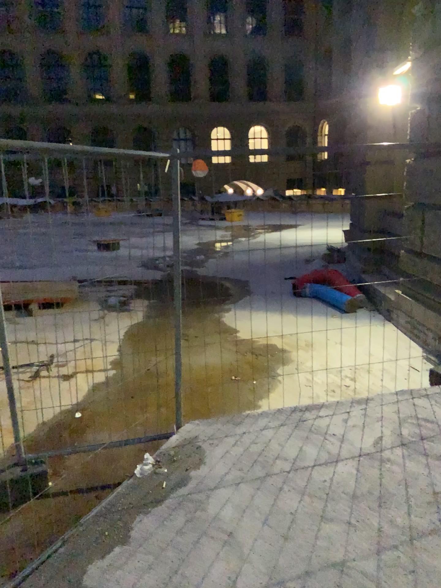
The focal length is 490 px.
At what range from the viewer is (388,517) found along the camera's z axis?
2203 millimetres

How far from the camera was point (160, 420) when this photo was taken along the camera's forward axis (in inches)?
123

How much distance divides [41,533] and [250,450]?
3.81 ft

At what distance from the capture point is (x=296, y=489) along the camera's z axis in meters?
2.44

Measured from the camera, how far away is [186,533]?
7.22ft

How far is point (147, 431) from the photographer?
304cm

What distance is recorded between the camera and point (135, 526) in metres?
2.26

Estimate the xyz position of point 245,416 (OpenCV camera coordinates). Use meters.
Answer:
(0.17, 0.84, 3.21)

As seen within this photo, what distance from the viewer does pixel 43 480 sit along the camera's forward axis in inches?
113

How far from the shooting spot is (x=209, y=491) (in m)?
2.46

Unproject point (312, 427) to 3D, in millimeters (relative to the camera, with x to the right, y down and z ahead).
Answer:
(572, 861, 3010)

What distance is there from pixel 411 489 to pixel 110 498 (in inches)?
58.5

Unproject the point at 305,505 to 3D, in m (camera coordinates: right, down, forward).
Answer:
(0.41, 1.03, 2.32)

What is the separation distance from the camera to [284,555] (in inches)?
80.6
